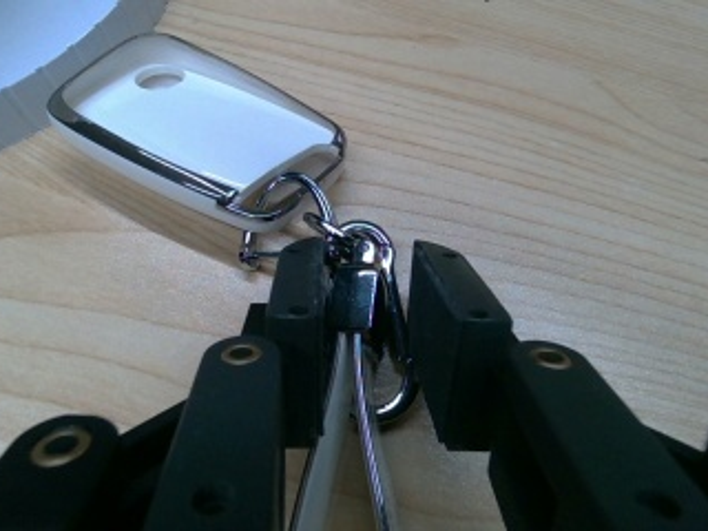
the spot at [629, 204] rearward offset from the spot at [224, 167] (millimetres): 23
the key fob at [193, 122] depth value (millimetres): 115
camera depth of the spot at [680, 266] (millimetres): 125
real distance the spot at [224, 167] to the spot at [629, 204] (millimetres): 106
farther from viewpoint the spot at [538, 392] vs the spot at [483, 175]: spot at [483, 175]
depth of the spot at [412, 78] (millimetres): 146
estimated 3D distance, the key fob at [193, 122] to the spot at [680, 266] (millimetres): 127
